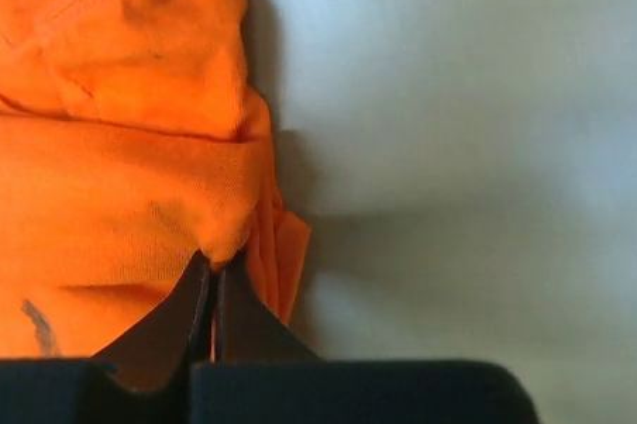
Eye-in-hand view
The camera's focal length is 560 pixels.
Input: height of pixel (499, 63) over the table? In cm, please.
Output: 0.0
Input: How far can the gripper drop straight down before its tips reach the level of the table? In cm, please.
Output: 1.6
